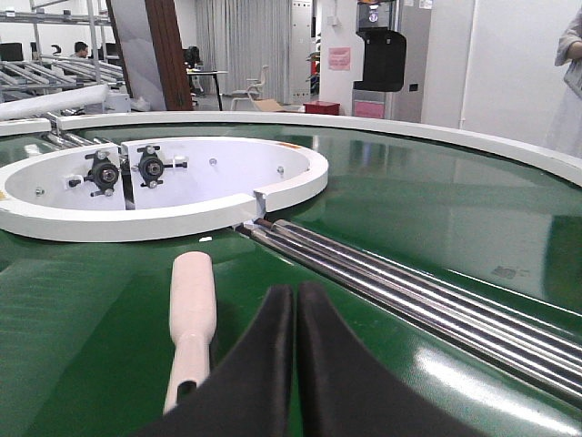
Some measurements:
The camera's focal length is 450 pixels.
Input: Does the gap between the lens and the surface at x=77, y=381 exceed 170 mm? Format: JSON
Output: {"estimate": true}
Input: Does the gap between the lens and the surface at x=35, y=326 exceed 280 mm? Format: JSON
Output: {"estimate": true}
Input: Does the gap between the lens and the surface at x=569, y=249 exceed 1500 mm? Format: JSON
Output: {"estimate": false}
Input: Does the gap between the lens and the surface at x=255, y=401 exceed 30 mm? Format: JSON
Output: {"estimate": true}
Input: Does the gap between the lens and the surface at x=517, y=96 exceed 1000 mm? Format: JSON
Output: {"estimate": true}
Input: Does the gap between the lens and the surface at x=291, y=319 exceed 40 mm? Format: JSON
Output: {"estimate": true}
